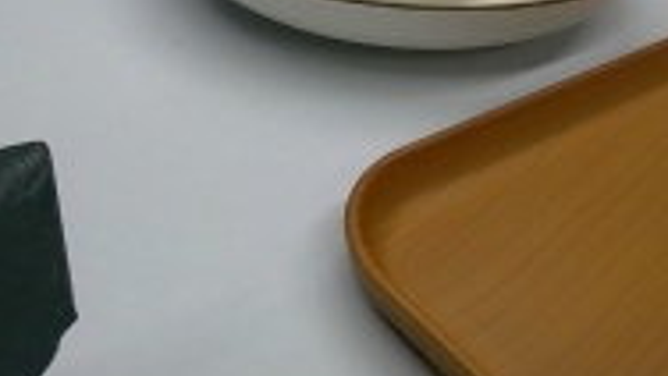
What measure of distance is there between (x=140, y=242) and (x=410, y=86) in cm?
10.1

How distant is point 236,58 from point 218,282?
0.100 m

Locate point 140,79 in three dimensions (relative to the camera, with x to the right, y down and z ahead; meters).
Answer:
(-0.058, -0.033, 0.237)

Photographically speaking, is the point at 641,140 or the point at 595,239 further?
the point at 641,140

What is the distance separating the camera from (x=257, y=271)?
0.573ft

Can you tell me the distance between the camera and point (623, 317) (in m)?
0.164

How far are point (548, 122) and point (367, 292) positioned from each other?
88mm

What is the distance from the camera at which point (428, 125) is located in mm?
225

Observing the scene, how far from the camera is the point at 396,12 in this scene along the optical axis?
0.708 ft

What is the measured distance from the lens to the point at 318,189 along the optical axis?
198 mm

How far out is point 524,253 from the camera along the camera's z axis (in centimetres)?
17.9

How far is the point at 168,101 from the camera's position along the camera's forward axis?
22.8 cm

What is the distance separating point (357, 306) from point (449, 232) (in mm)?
32

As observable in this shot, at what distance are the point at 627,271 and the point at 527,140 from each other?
0.168 ft

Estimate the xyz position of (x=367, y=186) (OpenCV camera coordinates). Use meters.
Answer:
(0.008, 0.000, 0.178)

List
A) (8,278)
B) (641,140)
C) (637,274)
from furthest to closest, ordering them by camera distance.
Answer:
(641,140) → (637,274) → (8,278)

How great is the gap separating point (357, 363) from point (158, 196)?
0.070 meters

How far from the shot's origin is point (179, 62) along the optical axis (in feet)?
0.809

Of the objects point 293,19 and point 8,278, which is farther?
point 293,19

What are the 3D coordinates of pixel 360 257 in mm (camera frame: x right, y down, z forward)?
(6, 14, 160)

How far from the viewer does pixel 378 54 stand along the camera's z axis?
254mm

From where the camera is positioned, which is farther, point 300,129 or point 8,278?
point 300,129

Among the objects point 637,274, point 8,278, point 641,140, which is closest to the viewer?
point 8,278
